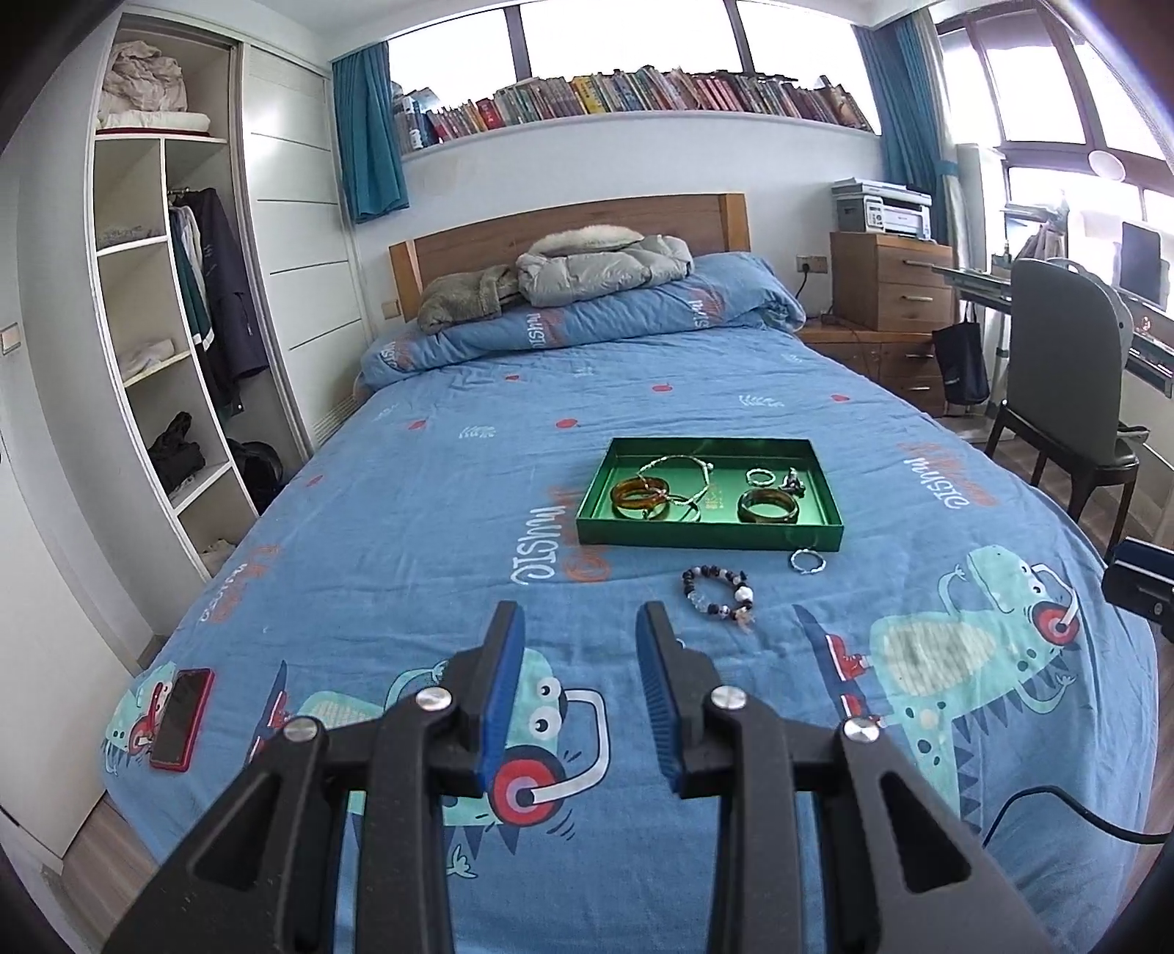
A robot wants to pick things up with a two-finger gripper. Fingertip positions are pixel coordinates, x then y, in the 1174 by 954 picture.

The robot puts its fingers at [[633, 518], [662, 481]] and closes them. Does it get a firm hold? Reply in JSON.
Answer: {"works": true}

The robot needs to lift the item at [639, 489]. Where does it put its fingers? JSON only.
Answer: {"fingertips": [[605, 501], [675, 494]]}

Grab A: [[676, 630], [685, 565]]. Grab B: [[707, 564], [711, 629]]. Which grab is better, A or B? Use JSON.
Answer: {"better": "B", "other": "slips"}

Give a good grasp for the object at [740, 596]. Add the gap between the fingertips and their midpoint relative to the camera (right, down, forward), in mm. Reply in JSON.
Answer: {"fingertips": [[712, 623], [731, 567]], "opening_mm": 76, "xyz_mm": [138, 97, 417]}

